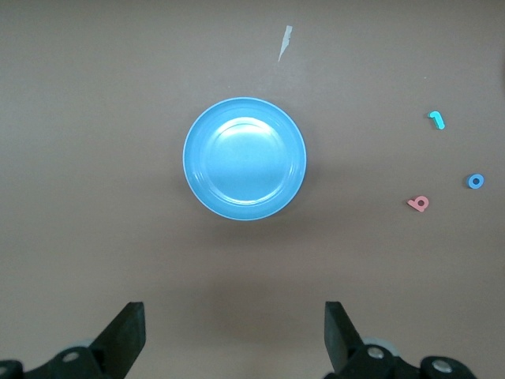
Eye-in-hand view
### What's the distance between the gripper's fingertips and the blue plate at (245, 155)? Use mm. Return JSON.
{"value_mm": 366}

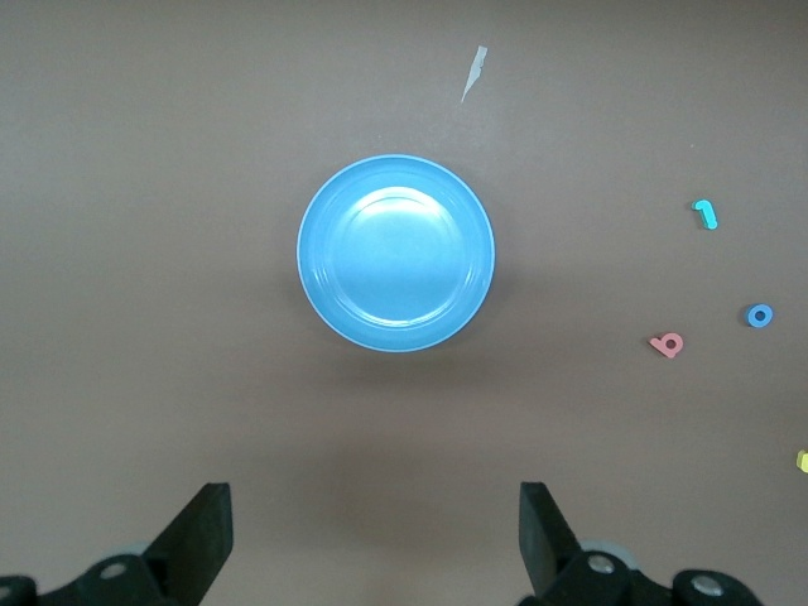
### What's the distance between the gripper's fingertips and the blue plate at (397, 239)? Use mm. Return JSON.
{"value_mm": 368}

